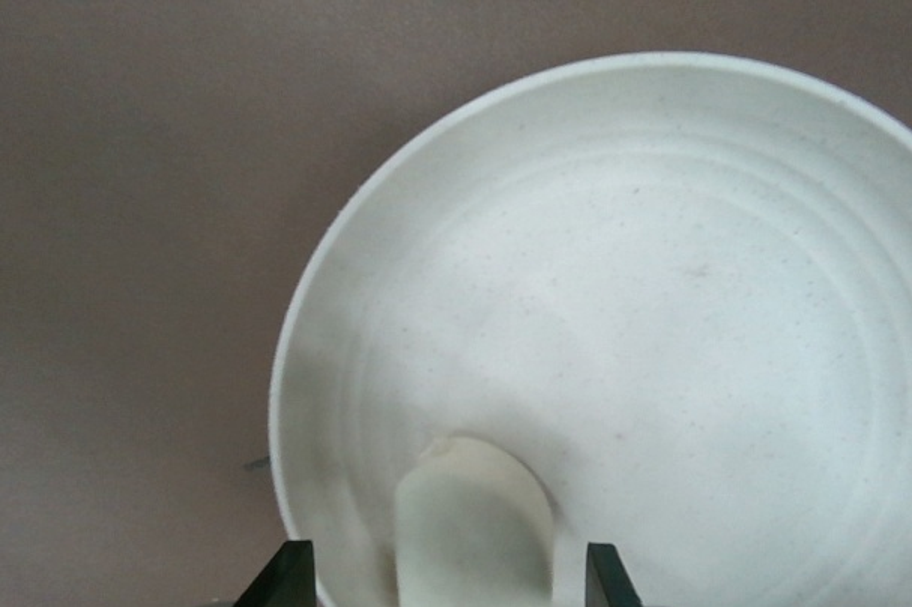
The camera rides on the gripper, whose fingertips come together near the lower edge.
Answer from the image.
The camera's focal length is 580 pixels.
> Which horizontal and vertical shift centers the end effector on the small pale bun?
0.6 cm right, 0.3 cm up
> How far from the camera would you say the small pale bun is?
16.3 cm
